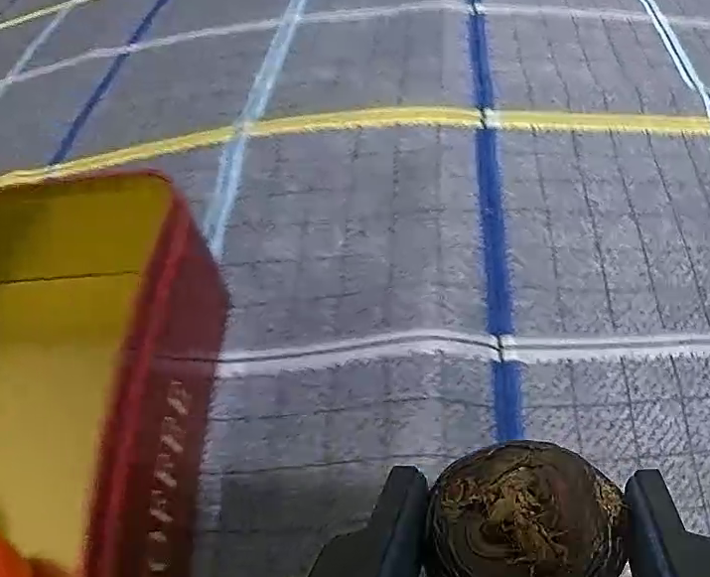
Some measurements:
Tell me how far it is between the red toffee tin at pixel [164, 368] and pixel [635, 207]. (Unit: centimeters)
approximately 16.7 cm

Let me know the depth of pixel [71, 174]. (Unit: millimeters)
approximately 268 mm

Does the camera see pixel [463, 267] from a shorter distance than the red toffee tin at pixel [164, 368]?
no

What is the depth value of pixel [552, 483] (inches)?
approximately 3.8 in

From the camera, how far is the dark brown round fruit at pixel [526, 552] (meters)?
approximately 0.091 m

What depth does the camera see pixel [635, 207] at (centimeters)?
approximately 20.4 cm

